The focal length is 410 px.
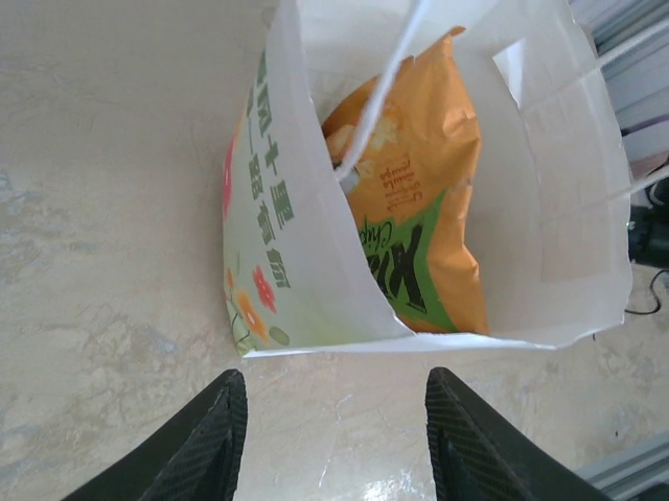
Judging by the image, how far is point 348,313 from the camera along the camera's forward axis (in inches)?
5.68

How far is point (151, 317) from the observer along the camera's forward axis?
13.14 inches

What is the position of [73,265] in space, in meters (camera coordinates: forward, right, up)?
(0.319, -0.203, -0.014)

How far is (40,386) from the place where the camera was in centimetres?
29.2

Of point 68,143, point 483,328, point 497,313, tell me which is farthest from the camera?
point 68,143

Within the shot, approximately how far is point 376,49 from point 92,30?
27.2 cm

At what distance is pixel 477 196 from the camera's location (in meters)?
0.29

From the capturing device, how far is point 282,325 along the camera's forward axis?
8.45 inches

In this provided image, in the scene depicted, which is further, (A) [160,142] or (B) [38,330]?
(A) [160,142]

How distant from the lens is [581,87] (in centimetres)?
22.1

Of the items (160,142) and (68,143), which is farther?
(160,142)

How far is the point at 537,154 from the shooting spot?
0.25 metres

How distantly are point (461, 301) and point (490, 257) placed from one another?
0.10 meters

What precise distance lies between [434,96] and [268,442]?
11.93 inches

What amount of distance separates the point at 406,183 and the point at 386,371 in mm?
236

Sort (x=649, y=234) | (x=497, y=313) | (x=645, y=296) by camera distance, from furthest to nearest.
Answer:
(x=645, y=296) > (x=649, y=234) > (x=497, y=313)

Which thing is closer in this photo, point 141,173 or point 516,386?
point 141,173

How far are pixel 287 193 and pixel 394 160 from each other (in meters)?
0.11

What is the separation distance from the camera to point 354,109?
27.7cm

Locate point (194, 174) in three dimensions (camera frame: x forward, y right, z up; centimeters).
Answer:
(37.8, -12.6, 6.8)

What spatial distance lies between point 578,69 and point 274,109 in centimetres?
17.8

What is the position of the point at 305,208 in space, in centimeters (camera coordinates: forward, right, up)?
(14.5, -0.9, 1.4)

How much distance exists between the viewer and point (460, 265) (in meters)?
0.20
